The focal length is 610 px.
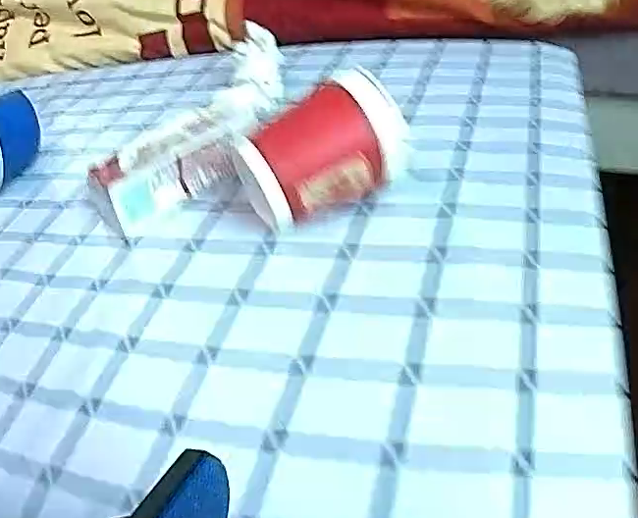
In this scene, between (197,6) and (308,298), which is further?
(197,6)

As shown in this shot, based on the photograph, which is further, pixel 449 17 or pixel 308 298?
pixel 449 17

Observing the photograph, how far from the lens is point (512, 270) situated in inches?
10.62

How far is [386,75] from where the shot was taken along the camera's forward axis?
0.495m

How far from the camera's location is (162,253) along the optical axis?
0.334m

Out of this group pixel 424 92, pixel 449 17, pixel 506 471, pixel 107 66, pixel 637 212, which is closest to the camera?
pixel 506 471

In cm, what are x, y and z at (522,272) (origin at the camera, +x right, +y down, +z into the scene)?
(9.4, 0.6, 26.7)

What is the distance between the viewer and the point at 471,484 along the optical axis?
18.7 cm

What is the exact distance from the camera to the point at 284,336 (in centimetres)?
26.4

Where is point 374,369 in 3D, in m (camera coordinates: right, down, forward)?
(0.022, 0.044, 0.238)

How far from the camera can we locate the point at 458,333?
245 millimetres

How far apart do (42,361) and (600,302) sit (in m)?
0.268

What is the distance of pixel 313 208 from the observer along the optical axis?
312 mm

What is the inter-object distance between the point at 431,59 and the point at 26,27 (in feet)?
1.873

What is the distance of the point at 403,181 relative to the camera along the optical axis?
1.146 ft

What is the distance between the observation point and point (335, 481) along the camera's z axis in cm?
19.9

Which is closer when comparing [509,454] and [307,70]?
[509,454]

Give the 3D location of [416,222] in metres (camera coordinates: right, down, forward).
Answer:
(0.051, -0.019, 0.314)

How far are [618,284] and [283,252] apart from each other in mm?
727

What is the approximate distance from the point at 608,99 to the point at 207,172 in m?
0.454

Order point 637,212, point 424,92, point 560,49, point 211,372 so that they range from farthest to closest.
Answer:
point 637,212 → point 560,49 → point 424,92 → point 211,372

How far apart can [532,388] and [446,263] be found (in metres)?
0.087

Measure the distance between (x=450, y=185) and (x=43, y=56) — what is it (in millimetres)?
624
